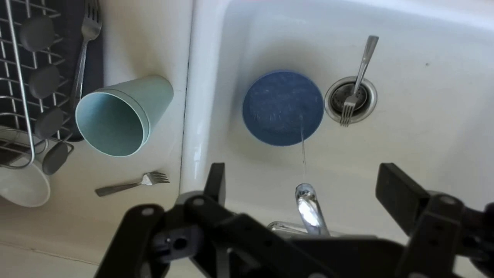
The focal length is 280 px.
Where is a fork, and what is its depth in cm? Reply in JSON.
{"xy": [357, 83], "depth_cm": 61.6}
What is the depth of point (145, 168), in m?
0.555
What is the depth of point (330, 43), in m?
0.583
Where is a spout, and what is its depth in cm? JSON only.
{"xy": [312, 212], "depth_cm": 37.9}
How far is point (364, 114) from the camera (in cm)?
65.1
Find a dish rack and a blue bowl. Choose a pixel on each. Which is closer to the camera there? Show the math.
Dish rack: pixel (38, 80), depth ≈ 39.0 cm
Blue bowl: pixel (283, 108), depth ≈ 59.2 cm
Compare the depths: 39.0 < 59.2
Closer: dish rack
